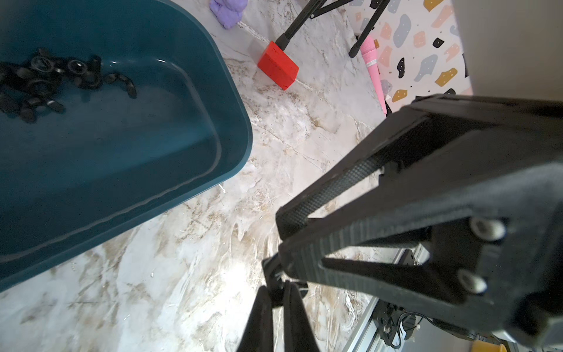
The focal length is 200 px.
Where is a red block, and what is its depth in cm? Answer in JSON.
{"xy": [276, 64], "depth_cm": 29.0}
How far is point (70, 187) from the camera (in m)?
0.167
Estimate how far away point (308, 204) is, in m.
0.088
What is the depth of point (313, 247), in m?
0.069
